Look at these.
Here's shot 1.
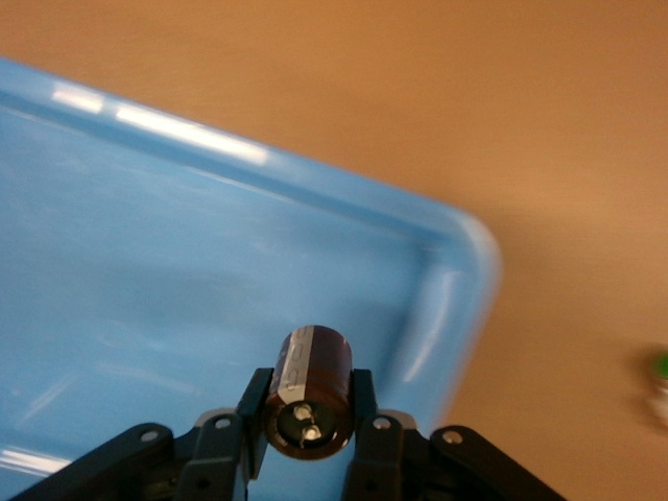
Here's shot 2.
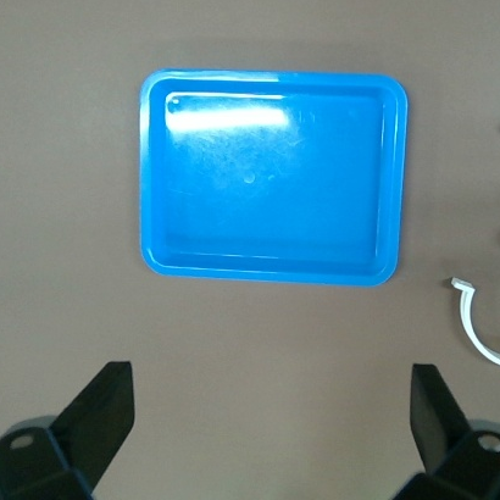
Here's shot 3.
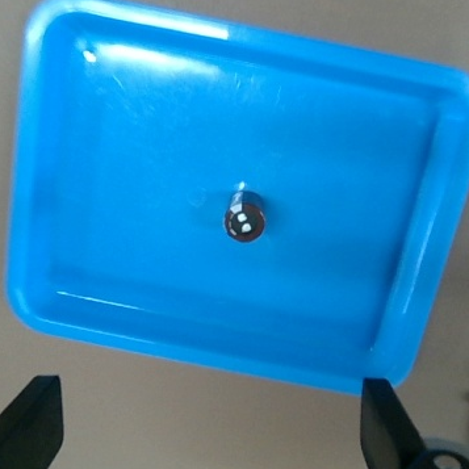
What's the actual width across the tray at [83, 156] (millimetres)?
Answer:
Roughly 333 mm
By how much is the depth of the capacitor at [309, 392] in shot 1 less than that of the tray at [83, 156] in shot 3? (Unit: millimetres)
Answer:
275 mm
